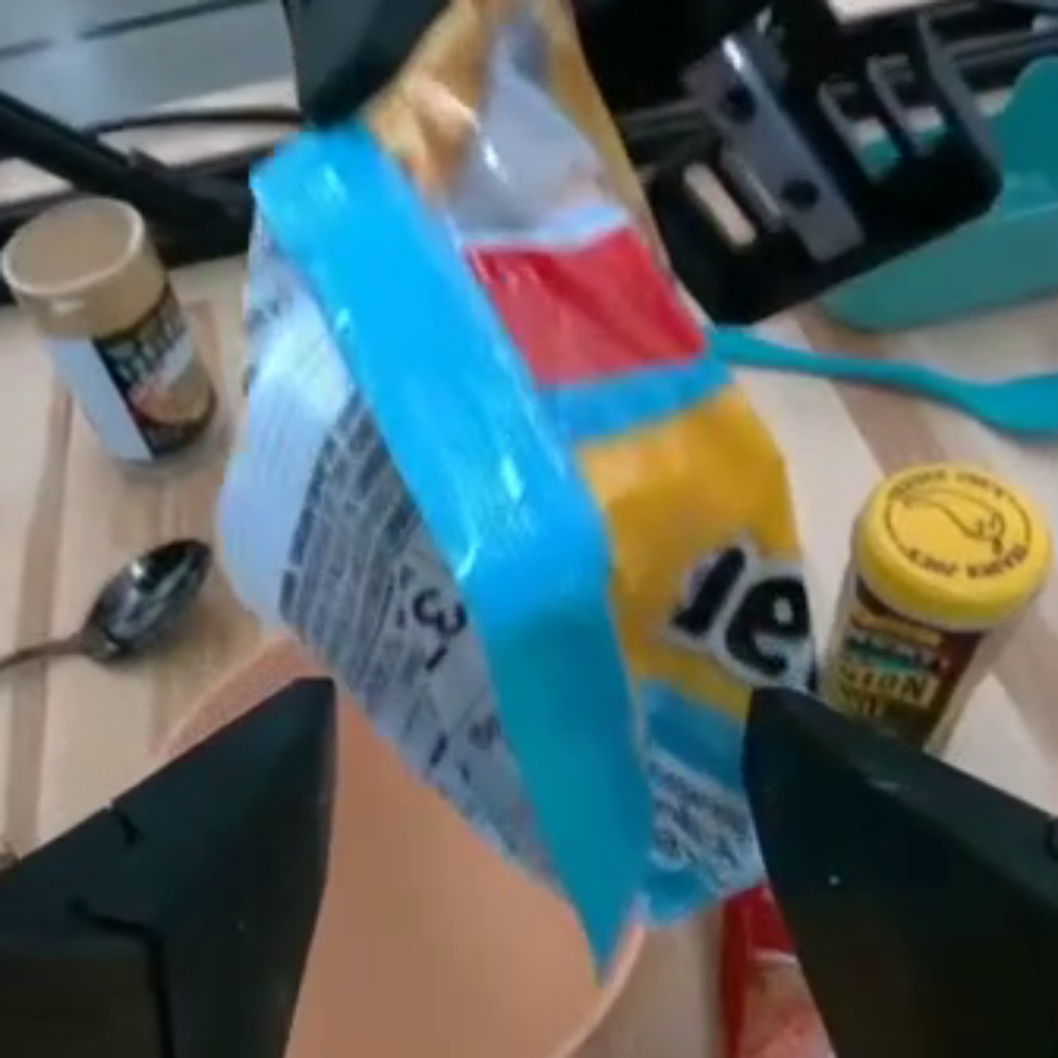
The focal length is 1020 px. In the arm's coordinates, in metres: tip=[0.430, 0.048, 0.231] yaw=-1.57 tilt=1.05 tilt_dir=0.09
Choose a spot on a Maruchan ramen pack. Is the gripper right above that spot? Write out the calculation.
Maruchan ramen pack: pixel (508, 505)
Going straight down, the gripper lands at: (546, 726)
Offset right in the image: about -0.001 m
Offset up in the image: about -0.001 m
Image right, in the arm's axes = (cos(yaw), sin(yaw)) = (cos(-1.57), sin(-1.57)) = (0.001, -1.000)
Image up, in the arm's axes = (-sin(yaw), cos(yaw)) = (1.000, 0.001)
Move = offset right * image right + offset up * image up = -0.001 * (0.001, -1.000) + (-0.001) * (1.000, 0.001) = (-0.001, 0.001) m
Target = tip + move = (0.430, 0.048) + (-0.001, 0.001) = (0.429, 0.049) m
Distance to move = sqrt((-0.001)^2 + 0.001^2) = 0.001 m
Lined up (within 0.02 m)? 0.001 < 0.02, so yes
